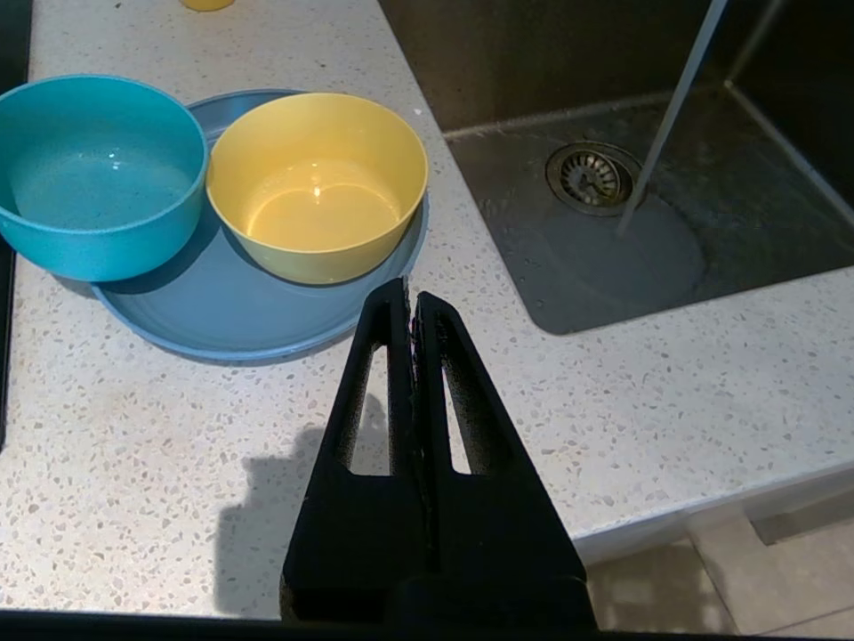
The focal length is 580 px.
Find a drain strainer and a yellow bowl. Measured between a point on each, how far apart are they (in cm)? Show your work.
Drain strainer: at (591, 167), depth ≈ 66.3 cm
Yellow bowl: at (318, 161), depth ≈ 36.3 cm
Offset in the image plane ≈ 30.6 cm
Depth offset = 66.3 − 36.3 = 30.0 cm
Total distance = √(offset in the image plane² + depth offset²) = √(30.6² + 30.0²) = 42.9 cm
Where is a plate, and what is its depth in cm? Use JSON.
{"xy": [211, 308], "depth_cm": 32.2}
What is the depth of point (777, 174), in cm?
65.7
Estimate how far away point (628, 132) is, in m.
0.688
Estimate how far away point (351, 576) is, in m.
0.071
